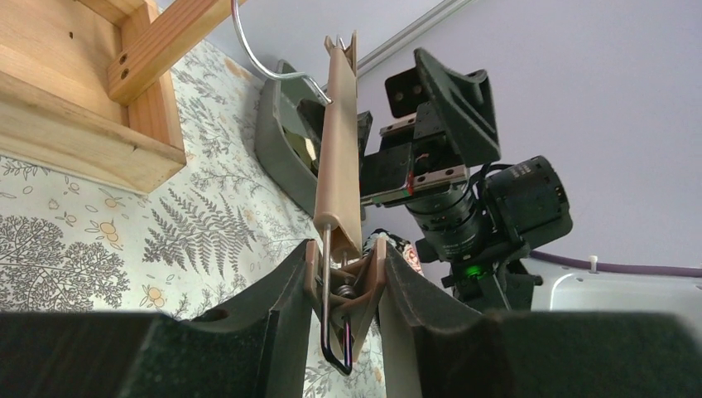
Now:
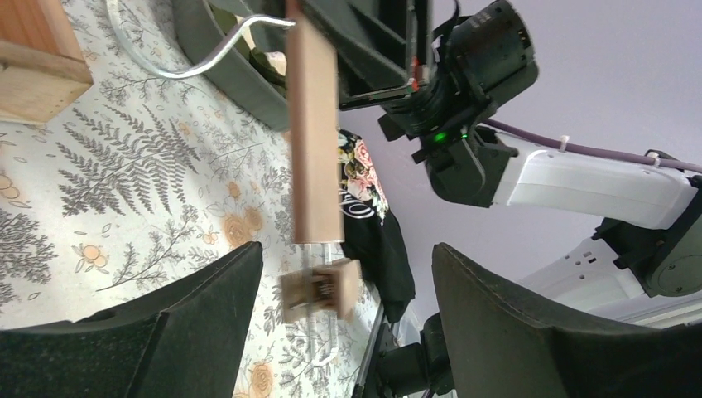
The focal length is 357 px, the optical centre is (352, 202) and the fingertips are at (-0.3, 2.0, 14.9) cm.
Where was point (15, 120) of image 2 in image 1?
[129, 189]
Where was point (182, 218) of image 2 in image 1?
[232, 284]
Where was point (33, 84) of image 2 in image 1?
[148, 162]
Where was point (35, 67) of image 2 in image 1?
[152, 150]
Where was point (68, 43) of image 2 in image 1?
[176, 138]
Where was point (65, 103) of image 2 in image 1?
[164, 178]
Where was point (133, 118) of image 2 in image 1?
[209, 201]
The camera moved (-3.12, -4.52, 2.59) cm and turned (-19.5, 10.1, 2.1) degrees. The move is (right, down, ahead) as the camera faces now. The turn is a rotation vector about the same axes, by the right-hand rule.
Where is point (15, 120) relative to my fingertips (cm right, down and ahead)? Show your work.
Same point in image 1: (129, 189)
Lens distortion: small
With the camera's turn undone = (129, 189) rotated by (19.5, -10.1, -2.1) degrees = (3, 60)
Disparity in y = 60 - 120 = -60 px
Pixels from centre = 60 - 202 = -142 px
Depth = (focal length * move down - pixels from centre * move ahead) / disparity = (357 * (-4.52) - (-142) * 2.59) / (-60) = (-1613.64 - (-367.78)) / (-60) = -1245.86 / (-60) = 20.8 cm
Right of the camera ≈ -19.9 cm
Down from the camera ≈ -4.8 cm
Offset = (right, down, depth) - fingertips = (-19.9, -4.8, 20.8) - (-0.3, 2.0, 14.9) = (-19.6, -6.8, 5.9) cm
Between the fingers? no
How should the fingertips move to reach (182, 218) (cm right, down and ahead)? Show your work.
Same point in image 1: (232, 284)
Lens distortion: small
With the camera's turn undone = (232, 284) rotated by (19.5, -10.1, -2.1) degrees = (161, 168)
Disparity in y = 168 - 218 = -50 px
Pixels from centre = 168 - 202 = -34 px
Depth = (focal length * move down - pixels from centre * move ahead) / disparity = (357 * (-4.52) - (-34) * 2.59) / (-50) = (-1613.64 - (-88.06)) / (-50) = -1525.58 / (-50) = 30.5 cm
Right of the camera = (x - centre x) * depth / focal length = (182 - 352) * 30.5 / 357 = -14.5 cm
Down from the camera = (y - centre y) * depth / focal length = (218 - 202) * 30.5 / 357 = 1.4 cm
Offset = (right, down, depth) - fingertips = (-14.5, 1.4, 30.5) - (-0.3, 2.0, 14.9) = (-14.2, -0.6, 15.6) cm
Between the fingers? no
